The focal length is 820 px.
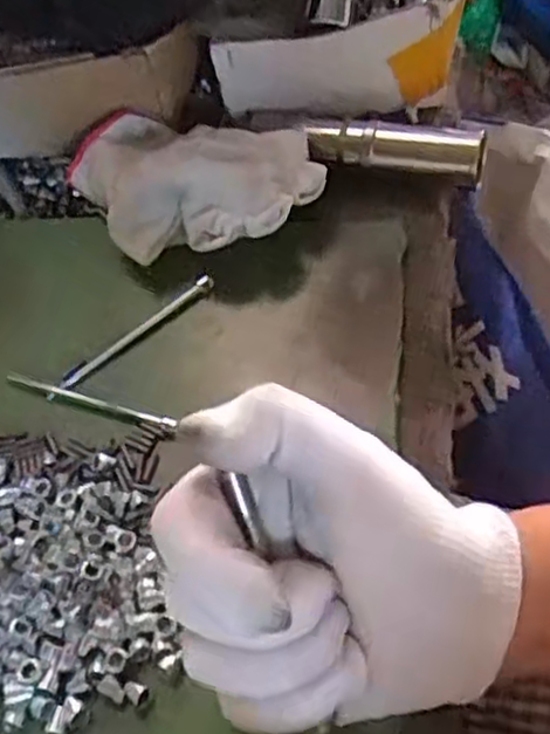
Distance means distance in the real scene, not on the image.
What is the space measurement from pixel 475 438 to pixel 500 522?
349mm

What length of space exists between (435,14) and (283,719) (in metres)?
0.322

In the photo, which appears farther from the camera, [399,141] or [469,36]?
[469,36]

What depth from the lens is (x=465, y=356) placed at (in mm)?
608

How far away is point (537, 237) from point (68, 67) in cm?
37.1

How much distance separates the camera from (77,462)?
0.351 metres

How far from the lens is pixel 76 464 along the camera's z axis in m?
0.351

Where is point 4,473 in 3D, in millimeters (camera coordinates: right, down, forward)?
(-112, 43, 352)

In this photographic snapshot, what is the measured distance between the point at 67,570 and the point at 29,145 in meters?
0.240

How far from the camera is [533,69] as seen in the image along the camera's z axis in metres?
0.886

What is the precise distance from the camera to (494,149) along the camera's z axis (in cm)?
62.8

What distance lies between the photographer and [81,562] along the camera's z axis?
0.322 meters

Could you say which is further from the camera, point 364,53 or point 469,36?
point 469,36

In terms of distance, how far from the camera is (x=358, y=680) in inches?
10.14

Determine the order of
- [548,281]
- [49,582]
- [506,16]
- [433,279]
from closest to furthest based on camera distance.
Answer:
[49,582]
[433,279]
[548,281]
[506,16]

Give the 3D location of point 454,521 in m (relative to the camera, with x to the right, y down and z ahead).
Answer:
(0.055, 0.047, 0.255)

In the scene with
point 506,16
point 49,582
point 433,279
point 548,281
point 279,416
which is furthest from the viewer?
point 506,16

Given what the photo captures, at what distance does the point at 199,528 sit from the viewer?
0.234 meters

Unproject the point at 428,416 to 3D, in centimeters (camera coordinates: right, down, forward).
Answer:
(6.3, 2.0, 33.8)

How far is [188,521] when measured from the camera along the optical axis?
0.772ft

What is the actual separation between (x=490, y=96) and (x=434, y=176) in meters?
0.589

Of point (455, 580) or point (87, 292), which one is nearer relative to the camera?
point (455, 580)

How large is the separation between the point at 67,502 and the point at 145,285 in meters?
0.110
